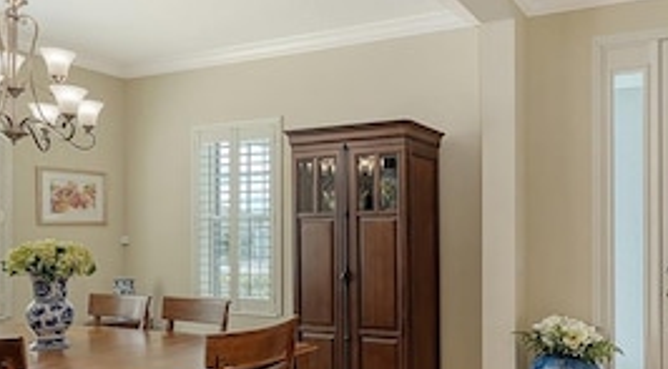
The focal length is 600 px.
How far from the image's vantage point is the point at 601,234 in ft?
10.6

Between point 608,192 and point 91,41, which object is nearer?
point 608,192

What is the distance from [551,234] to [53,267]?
2.57 metres

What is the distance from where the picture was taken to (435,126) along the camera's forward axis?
404cm

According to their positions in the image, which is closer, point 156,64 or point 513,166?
point 513,166

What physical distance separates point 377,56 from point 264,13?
79cm

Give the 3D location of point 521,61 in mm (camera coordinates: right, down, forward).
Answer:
(1157, -739, 3515)

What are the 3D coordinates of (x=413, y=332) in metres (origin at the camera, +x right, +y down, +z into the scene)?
(0.51, 0.91, 3.57)

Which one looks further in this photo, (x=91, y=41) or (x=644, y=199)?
(x=91, y=41)

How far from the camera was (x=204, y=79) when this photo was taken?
5.25m

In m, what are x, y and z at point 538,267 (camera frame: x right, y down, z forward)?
(1.27, 0.51, 3.45)

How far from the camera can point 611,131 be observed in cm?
327

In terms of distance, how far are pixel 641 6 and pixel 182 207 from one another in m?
3.80

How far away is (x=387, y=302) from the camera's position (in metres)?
3.62

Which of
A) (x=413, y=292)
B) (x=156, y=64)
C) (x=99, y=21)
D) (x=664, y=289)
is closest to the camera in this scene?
(x=664, y=289)

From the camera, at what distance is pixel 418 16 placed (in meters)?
4.07

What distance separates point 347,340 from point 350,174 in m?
1.04

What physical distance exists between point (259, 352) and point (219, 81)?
3.33 metres

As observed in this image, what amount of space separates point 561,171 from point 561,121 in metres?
0.30

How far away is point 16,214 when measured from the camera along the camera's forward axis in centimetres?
493

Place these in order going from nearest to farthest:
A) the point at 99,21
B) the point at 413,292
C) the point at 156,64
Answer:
1. the point at 413,292
2. the point at 99,21
3. the point at 156,64

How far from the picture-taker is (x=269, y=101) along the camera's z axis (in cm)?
486

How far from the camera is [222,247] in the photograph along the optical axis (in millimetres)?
4964
